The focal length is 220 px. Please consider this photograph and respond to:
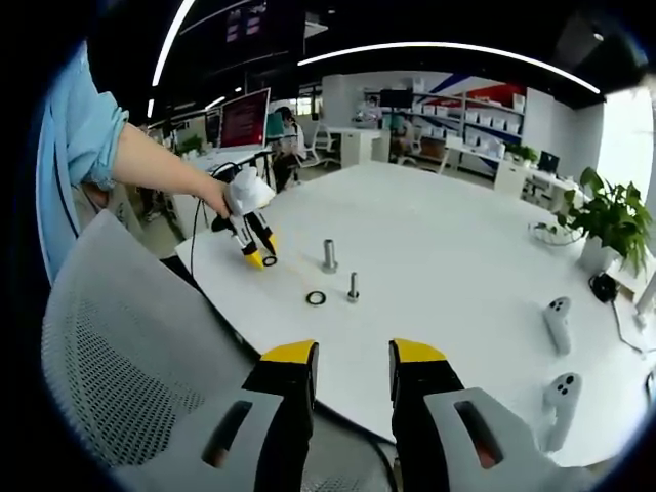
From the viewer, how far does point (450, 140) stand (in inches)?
95.24

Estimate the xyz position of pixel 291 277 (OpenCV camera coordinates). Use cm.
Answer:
(-10.7, 6.4, 41.5)

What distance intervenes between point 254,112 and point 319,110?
5946mm

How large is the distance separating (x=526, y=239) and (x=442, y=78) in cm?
558.4

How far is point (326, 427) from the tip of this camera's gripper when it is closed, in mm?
178

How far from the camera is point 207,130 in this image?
169.18 inches

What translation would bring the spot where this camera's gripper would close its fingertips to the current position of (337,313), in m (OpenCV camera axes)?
(-0.025, 0.057, 0.216)

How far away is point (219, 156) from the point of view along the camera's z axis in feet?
2.479

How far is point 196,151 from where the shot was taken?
228.4cm

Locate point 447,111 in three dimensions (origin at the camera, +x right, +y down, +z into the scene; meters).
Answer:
(2.452, -3.238, 4.117)

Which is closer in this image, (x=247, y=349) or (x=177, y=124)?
(x=247, y=349)

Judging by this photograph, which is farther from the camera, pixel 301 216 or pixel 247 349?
pixel 301 216

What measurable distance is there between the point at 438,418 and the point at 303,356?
65 millimetres

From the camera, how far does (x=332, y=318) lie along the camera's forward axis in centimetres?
33.3

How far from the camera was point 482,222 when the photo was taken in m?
0.614

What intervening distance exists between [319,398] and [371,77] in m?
6.548

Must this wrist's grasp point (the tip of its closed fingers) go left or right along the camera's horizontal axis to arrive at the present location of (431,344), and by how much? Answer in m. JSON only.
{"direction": "right", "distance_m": 0.116}

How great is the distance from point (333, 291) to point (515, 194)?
9.515 ft

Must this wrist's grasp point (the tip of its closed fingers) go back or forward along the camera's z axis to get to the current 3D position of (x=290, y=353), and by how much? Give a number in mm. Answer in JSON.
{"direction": "back", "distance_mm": 36}

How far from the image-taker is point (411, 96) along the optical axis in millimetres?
3156

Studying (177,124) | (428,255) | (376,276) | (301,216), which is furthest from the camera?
(177,124)

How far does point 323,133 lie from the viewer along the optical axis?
12.665ft

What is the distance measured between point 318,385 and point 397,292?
0.215 meters

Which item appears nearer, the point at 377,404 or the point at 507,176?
the point at 377,404

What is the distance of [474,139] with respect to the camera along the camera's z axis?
13.122 feet

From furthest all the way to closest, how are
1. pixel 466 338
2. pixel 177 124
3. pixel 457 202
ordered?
pixel 177 124
pixel 457 202
pixel 466 338

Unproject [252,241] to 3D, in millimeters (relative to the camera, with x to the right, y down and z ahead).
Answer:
(-185, -6, 401)
